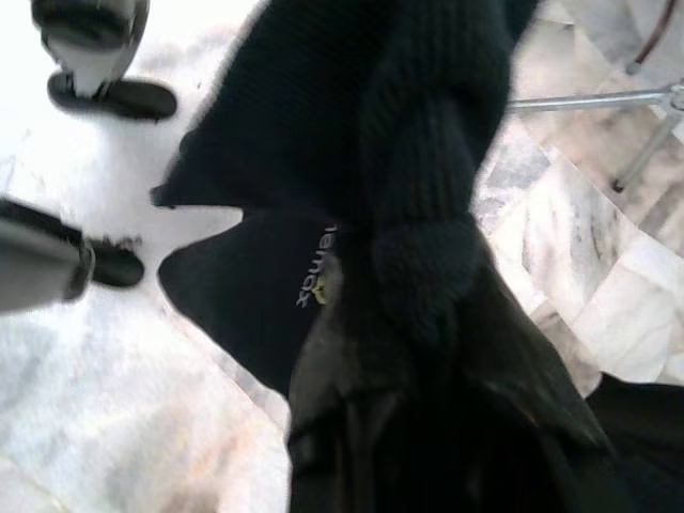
Depth check: is pixel x=83, y=254 in front of pixel x=637, y=295 from the camera's point of view? (Y/N) Y
What distance separates pixel x=594, y=142 from the camera? Use inches. Roughly is fine. Say it as you would aloud. forty-one inches
What's the distance to pixel x=626, y=125 from the camera position? Use inches. Roughly is fine. Say it as you would aloud. forty-two inches
